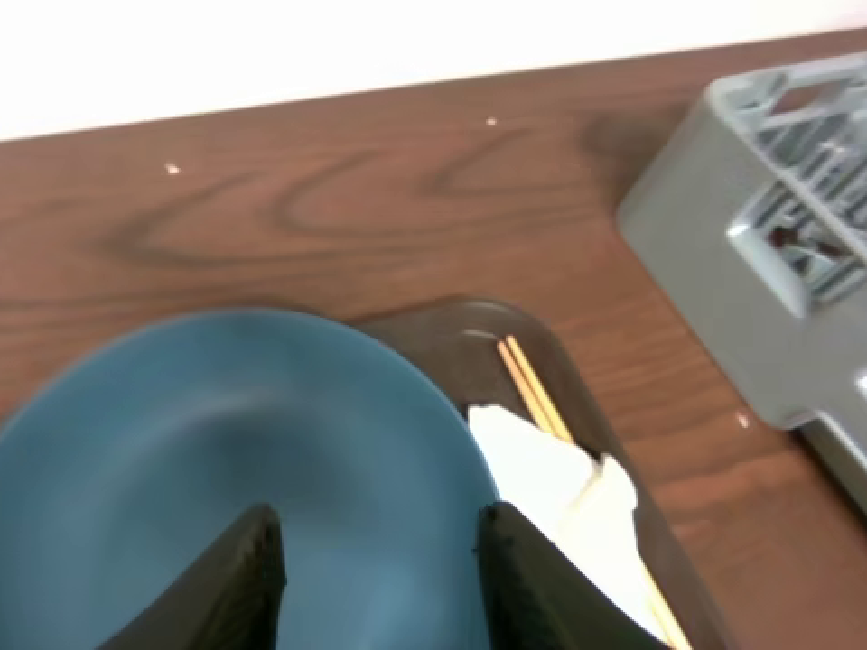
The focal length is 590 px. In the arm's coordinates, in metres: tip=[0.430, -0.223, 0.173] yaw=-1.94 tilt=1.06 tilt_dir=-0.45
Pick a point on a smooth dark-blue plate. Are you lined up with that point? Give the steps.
Smooth dark-blue plate: at (242, 407)
Where the gripper would land if lowered vertically: (317, 645)
Offset right in the picture ≈ -0.041 m
Offset up in the picture ≈ 0.092 m
Picture right, in the arm's axes = (cos(yaw), sin(yaw)) = (cos(-1.94), sin(-1.94)) = (-0.361, -0.933)
Picture up, in the arm's axes = (-sin(yaw), cos(yaw)) = (0.933, -0.361)
Move = offset right * picture right + offset up * picture up = -0.041 * (-0.361, -0.933) + 0.092 * (0.933, -0.361) = (0.101, 0.005) m
Target = tip + move = (0.430, -0.223) + (0.101, 0.005) = (0.531, -0.218) m
Length of the move = sqrt(0.101^2 + 0.005^2) = 0.101 m
Lined up (within 0.02 m)? 0.101 >= 0.02, so no
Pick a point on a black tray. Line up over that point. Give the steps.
Black tray: at (443, 334)
Where the gripper would land if lowered vertically: (317, 645)
Offset right in the picture ≈ 0.059 m
Offset up in the picture ≈ 0.153 m
Picture right, in the arm's axes = (cos(yaw), sin(yaw)) = (cos(-1.94), sin(-1.94)) = (-0.361, -0.933)
Picture up, in the arm's axes = (-sin(yaw), cos(yaw)) = (0.933, -0.361)
Move = offset right * picture right + offset up * picture up = 0.059 * (-0.361, -0.933) + 0.153 * (0.933, -0.361) = (0.121, -0.110) m
Target = tip + move = (0.430, -0.223) + (0.121, -0.110) = (0.551, -0.333) m
Length of the move = sqrt(0.121^2 + (-0.110)^2) = 0.164 m
Lined up already (within 0.02 m)? 0.164 >= 0.02, so no
